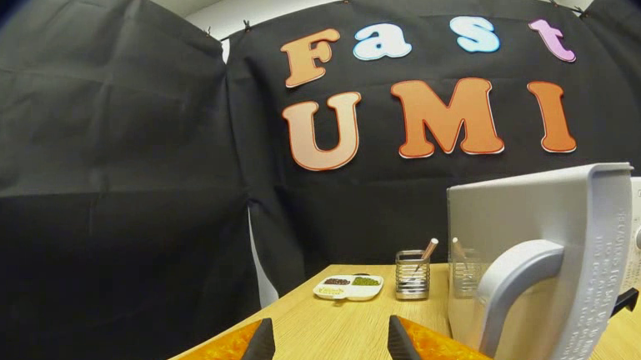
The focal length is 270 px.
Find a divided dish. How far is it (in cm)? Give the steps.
Pixel: (349, 287)
Endpoints: (314, 287), (382, 287)
Apparent span = 382 - 314 = 68 px
Actual span ≈ 16.8 cm
Distance = focal length × actual span / apparent span = 270 × 16.8 / 68 = 66.7 cm
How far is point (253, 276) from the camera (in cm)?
106.7
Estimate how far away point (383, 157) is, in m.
0.900
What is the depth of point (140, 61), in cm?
62.6
